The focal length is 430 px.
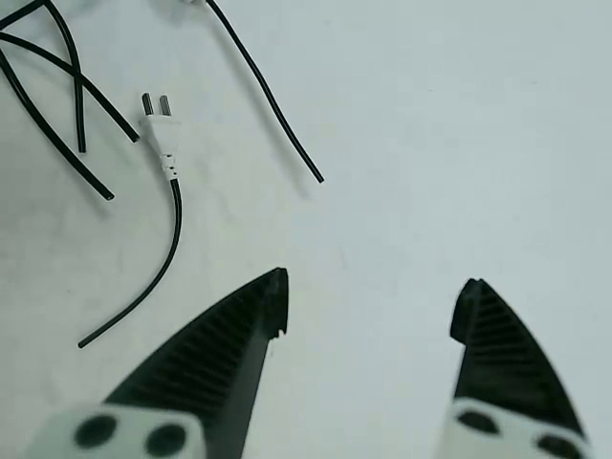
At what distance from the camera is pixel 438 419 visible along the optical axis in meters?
0.314

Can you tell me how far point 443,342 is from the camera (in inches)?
12.29

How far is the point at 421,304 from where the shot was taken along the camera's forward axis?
308mm

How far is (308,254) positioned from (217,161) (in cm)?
8.7

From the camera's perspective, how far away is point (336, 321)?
11.78 inches

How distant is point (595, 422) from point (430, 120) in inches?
10.57

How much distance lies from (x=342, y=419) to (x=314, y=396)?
0.027 metres

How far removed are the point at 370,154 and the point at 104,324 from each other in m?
0.207

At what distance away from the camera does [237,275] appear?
288 mm

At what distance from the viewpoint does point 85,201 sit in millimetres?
274

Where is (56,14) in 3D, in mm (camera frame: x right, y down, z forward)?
(-147, -126, 262)

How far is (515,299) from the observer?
32.0cm

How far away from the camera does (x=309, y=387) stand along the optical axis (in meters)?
0.299

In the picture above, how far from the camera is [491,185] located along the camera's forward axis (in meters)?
0.315

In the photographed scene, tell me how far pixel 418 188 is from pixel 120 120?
0.648 ft

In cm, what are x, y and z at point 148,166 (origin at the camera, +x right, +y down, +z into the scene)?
(-9.8, -3.6, 27.9)

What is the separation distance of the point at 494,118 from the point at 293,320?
204 mm

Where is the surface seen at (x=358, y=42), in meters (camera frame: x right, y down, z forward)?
(0.039, -0.124, 0.299)
